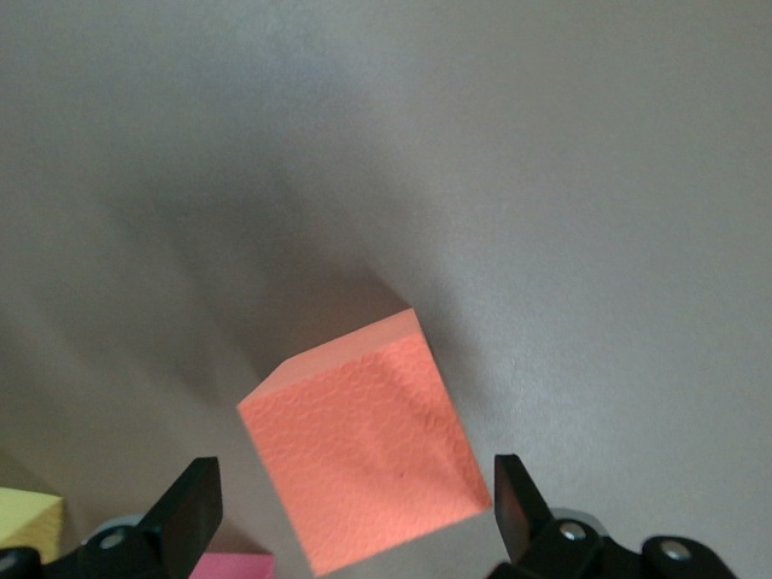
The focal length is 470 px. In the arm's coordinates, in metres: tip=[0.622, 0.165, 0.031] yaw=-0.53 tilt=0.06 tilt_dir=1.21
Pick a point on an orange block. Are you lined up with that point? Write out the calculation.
Orange block: pixel (368, 452)
Where the gripper would land: (358, 461)
Error right in the picture ≈ 0.005 m
Error up in the picture ≈ 0.017 m
Picture right, in the arm's axes = (cos(yaw), sin(yaw)) = (cos(-0.53), sin(-0.53)) = (0.863, -0.506)
Picture up, in the arm's axes = (-sin(yaw), cos(yaw)) = (0.506, 0.863)
Move = error right · picture right + error up · picture up = 0.005 · (0.863, -0.506) + 0.017 · (0.506, 0.863) = (0.013, 0.012) m
Goal = tip + move = (0.622, 0.165) + (0.013, 0.012) = (0.635, 0.177) m
Length of the move = √(0.013² + 0.012²) = 0.018 m
Lined up (within 0.02 m)? 0.018 < 0.02, so yes
